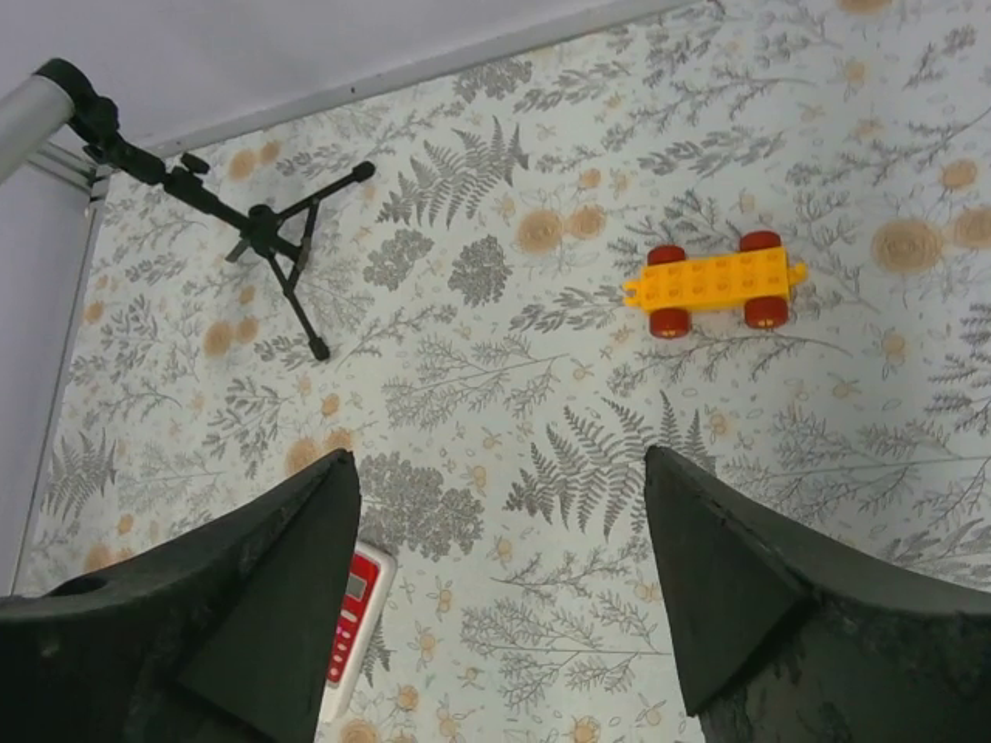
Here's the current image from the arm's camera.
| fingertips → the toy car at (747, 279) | 0.338 metres. |
